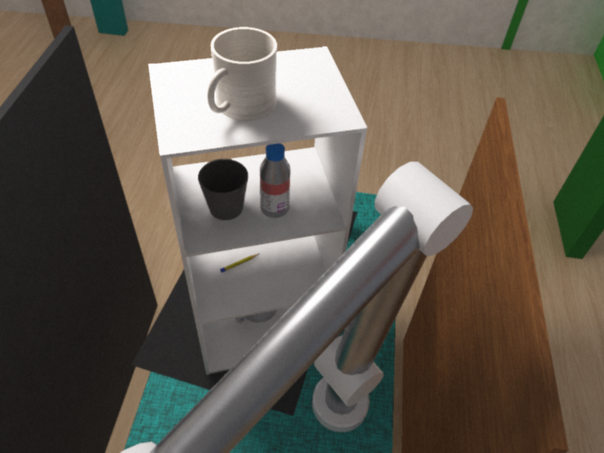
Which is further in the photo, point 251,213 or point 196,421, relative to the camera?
point 251,213

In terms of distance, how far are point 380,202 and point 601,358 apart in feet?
6.215

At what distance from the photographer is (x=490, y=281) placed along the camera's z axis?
3.767ft

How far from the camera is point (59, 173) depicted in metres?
1.317

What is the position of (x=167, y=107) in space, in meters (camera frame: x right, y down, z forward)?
(-0.188, -0.167, 0.758)

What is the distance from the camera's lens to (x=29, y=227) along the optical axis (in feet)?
3.986

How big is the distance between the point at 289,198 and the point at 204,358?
415mm

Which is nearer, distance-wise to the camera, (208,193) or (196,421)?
(196,421)

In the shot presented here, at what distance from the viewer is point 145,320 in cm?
211.0

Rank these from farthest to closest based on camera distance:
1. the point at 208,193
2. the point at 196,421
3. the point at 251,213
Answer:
the point at 251,213, the point at 208,193, the point at 196,421

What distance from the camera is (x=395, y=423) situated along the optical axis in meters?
1.973

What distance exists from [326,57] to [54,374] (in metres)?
1.109

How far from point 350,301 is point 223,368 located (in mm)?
609

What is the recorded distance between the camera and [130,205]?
8.525ft

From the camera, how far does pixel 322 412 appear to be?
3.654 ft

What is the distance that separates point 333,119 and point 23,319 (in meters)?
0.913

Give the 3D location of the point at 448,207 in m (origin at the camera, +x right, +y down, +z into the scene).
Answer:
(0.186, -0.025, 0.691)

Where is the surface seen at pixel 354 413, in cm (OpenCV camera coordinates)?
(10.8, 38.4, 111.5)

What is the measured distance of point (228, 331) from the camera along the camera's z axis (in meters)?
1.254

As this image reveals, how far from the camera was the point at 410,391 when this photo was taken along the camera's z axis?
1897 mm

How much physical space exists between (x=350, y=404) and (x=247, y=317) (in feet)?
1.176

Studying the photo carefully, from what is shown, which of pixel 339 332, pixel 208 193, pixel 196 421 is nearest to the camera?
pixel 196 421
